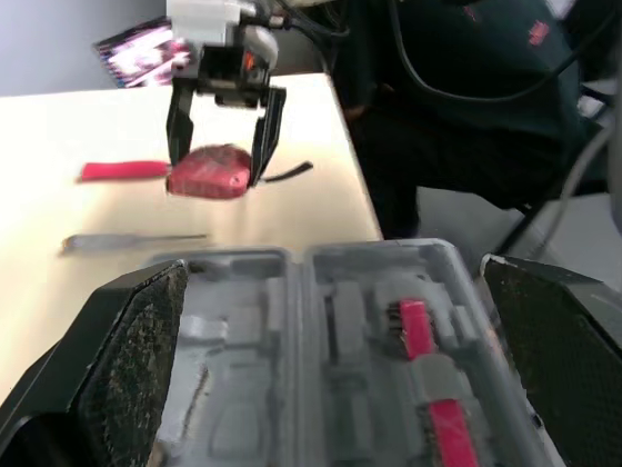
So which is further, the thin screwdriver at <134, 240> or the spot at pixel <180, 108>? Answer in a sentence.
In terms of distance to the camera, between the thin screwdriver at <134, 240> and the spot at pixel <180, 108> the larger belongs to the thin screwdriver at <134, 240>.
If I drew a straight line from the spot at pixel <378, 305> to the spot at pixel <202, 375>, how long would it be? Answer in a sentence.
The vector from the spot at pixel <378, 305> to the spot at pixel <202, 375> has a length of 128 millimeters.
I want to know how far the spot at pixel <425, 161> is from the camera. Answer in a sentence.
The camera's distance to the spot at pixel <425, 161> comes out to 907 millimeters.
Camera-to-spot at pixel <70, 235> range? Answer in a sentence.
The estimated depth of the spot at pixel <70, 235> from the camera is 404 millimeters.
Report the depth value at the spot at pixel <444, 170>. Answer in a sentence.
Seen from the camera, the spot at pixel <444, 170> lies at a depth of 906 millimeters.
For my depth test, please say which of the spot at pixel <378, 305> and the spot at pixel <218, 388> is the farther object. Answer in a sentence.
Checking the spot at pixel <378, 305> against the spot at pixel <218, 388>, the farther from the camera turns out to be the spot at pixel <378, 305>.
Looking at this photo, what's the depth of the spot at pixel <202, 375>? Answer in a sentence.
Measured from the camera, the spot at pixel <202, 375> is 274 millimeters away.
Can you estimate how far the thin screwdriver at <134, 240> is from the spot at pixel <444, 170>? Answer in a sentence.
In the real scene, the spot at pixel <444, 170> and the thin screwdriver at <134, 240> are separated by 690 millimeters, point to point.
